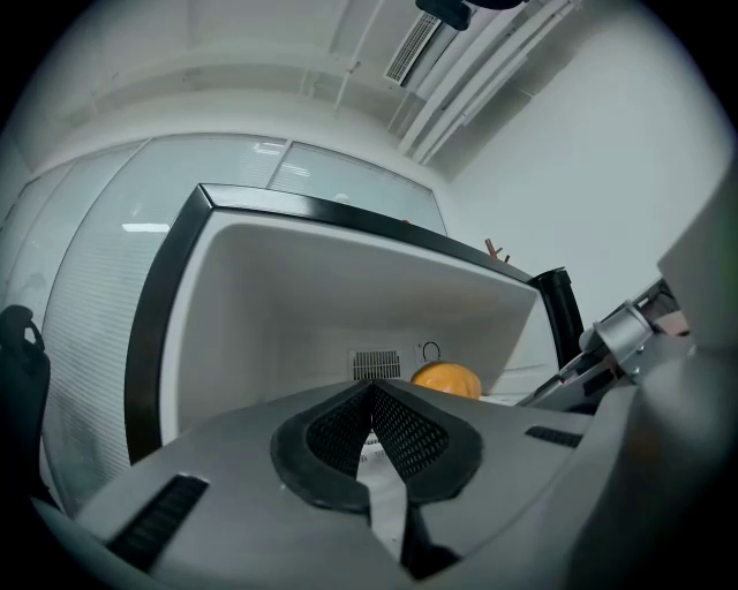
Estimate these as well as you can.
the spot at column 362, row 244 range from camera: 10 cm
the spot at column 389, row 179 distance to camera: 103 cm
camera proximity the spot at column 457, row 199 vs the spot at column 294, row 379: the spot at column 294, row 379
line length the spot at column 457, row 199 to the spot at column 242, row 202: 165 cm
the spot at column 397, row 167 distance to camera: 112 cm
